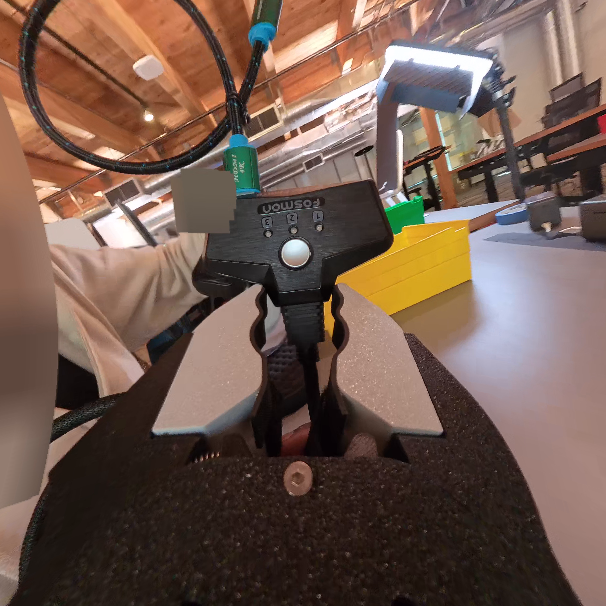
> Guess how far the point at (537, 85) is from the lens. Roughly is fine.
4.2 m
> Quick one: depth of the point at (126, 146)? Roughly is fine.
3.8 m
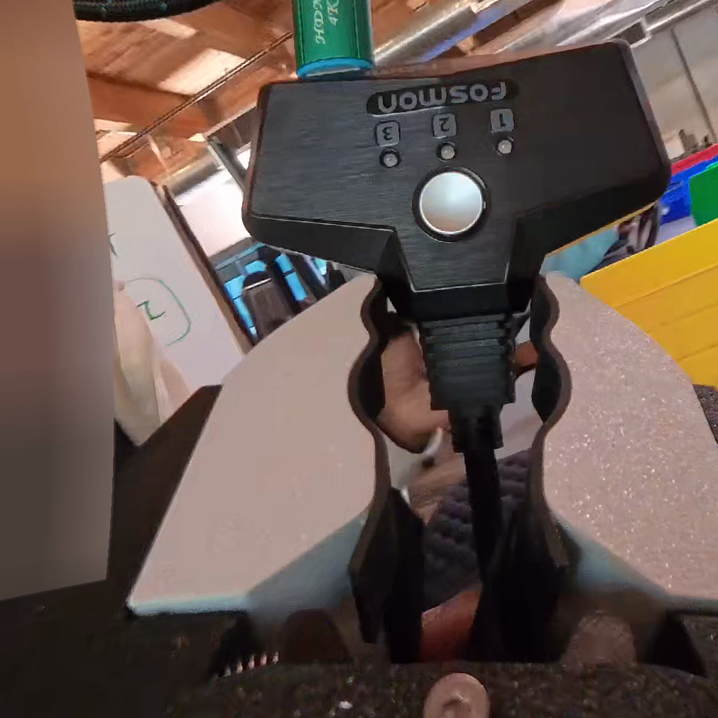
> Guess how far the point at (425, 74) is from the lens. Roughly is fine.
0.1 m
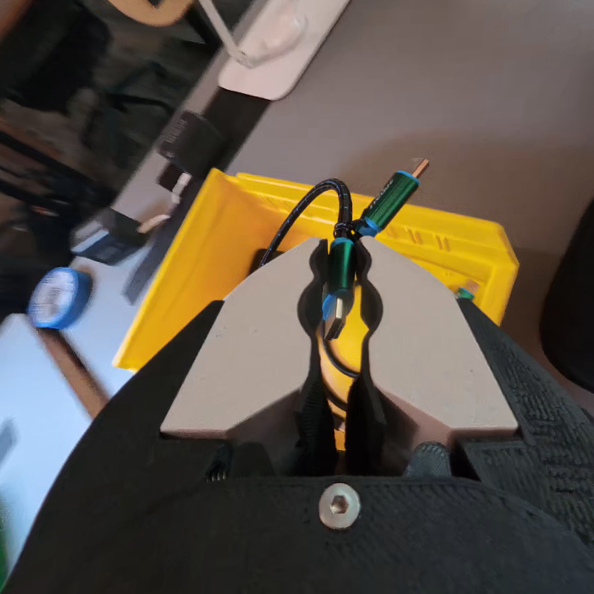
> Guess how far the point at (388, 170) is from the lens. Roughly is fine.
0.4 m
